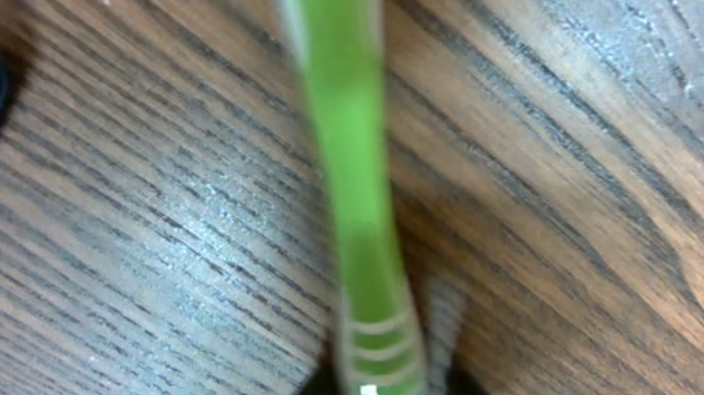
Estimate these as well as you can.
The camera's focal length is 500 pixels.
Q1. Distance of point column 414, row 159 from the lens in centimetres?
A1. 7.7 centimeters.

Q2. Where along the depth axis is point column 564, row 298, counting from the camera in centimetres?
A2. 8.4 centimeters.

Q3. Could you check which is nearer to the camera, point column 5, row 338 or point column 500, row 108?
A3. Point column 500, row 108.

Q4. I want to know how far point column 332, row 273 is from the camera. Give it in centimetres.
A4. 8.6 centimeters.

